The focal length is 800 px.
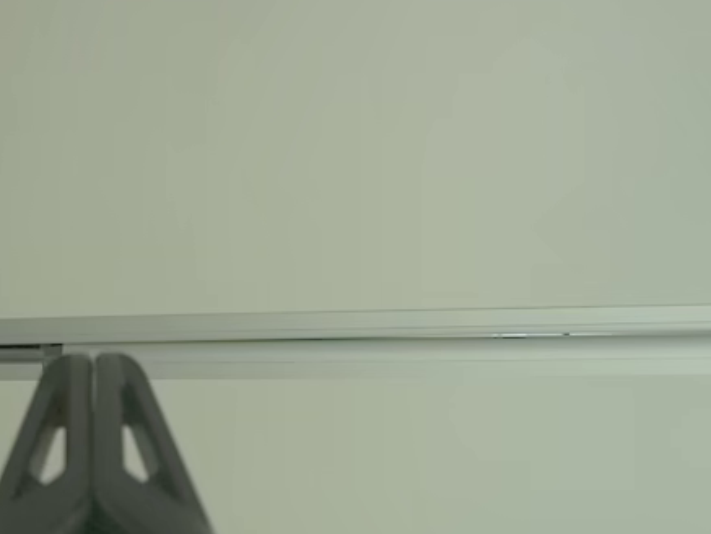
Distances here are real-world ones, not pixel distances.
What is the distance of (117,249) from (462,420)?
380 mm

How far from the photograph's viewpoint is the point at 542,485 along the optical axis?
34.86 inches

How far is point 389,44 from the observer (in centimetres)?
68.5

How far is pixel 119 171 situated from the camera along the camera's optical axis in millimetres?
657

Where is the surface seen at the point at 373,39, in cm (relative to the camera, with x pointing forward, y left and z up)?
(67.9, -1.1, 18.1)

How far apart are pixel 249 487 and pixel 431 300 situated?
25.7cm

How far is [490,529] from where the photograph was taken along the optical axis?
892mm

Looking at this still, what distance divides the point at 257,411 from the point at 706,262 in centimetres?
42.6

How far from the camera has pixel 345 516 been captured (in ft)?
2.766

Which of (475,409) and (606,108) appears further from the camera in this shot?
(475,409)

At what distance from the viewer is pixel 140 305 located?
707 mm

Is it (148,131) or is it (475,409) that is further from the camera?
(475,409)

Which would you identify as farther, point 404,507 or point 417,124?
point 404,507

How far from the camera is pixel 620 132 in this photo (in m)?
0.767

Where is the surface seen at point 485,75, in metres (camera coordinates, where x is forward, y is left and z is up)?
(0.716, -0.100, 0.155)

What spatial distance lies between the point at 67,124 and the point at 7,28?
88 millimetres

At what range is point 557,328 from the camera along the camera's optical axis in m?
0.825

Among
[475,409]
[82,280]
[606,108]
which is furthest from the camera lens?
[475,409]

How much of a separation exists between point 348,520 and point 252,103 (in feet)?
1.450

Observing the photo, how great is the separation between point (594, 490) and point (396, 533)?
203mm

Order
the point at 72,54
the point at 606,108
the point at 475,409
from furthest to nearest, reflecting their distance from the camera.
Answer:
the point at 475,409, the point at 606,108, the point at 72,54

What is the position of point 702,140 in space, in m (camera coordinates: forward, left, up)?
(0.790, -0.282, 0.105)

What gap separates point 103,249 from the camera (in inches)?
26.66
